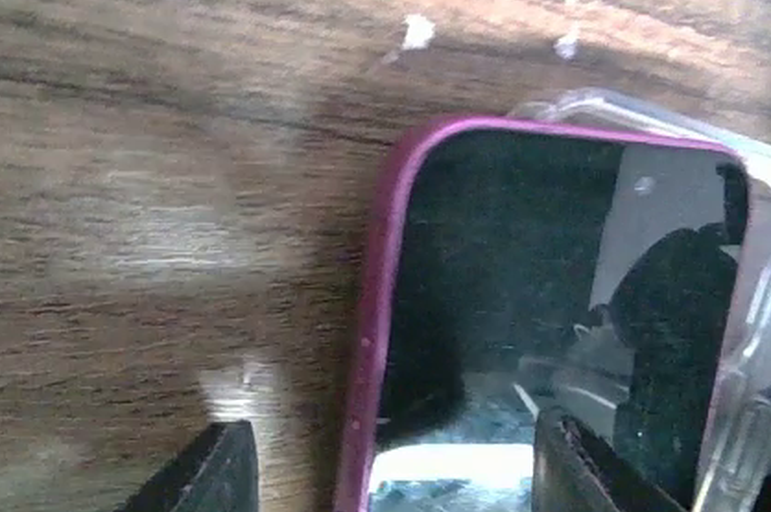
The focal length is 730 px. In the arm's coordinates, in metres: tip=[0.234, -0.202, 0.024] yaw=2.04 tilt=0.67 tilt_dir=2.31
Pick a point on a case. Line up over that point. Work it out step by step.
Case: at (738, 428)
Where the gripper would land: (381, 451)
Gap right in the picture ≈ 0.092 m
Gap up in the picture ≈ -0.032 m (as if seen from straight overhead; perspective puts the point's pixel above the landing spot)
Picture right, in the arm's axes = (cos(yaw), sin(yaw)) = (cos(2.04), sin(2.04)) = (-0.452, 0.892)
Picture up, in the arm's axes = (-sin(yaw), cos(yaw)) = (-0.892, -0.452)
Move = gap right × picture right + gap up × picture up = 0.092 × (-0.452, 0.892) + (-0.032) × (-0.892, -0.452) = (-0.013, 0.097) m
Target = tip + move = (0.234, -0.202) + (-0.013, 0.097) = (0.221, -0.105) m
Length of the move = √((-0.013)² + 0.097²) = 0.098 m
Already lined up (within 0.02 m)? 0.098 ≥ 0.02, so no
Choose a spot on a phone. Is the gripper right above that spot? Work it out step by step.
Phone: at (550, 266)
Where the gripper would land: (381, 451)
Gap right in the picture ≈ 0.027 m
Gap up in the picture ≈ 0.021 m
Picture right, in the arm's axes = (cos(yaw), sin(yaw)) = (cos(2.04), sin(2.04)) = (-0.452, 0.892)
Picture up, in the arm's axes = (-sin(yaw), cos(yaw)) = (-0.892, -0.452)
Move = gap right × picture right + gap up × picture up = 0.027 × (-0.452, 0.892) + 0.021 × (-0.892, -0.452) = (-0.031, 0.015) m
Target = tip + move = (0.234, -0.202) + (-0.031, 0.015) = (0.203, -0.187) m
Length of the move = √((-0.031)² + 0.015²) = 0.034 m
Lined up (within 0.02 m)? 0.034 ≥ 0.02, so no
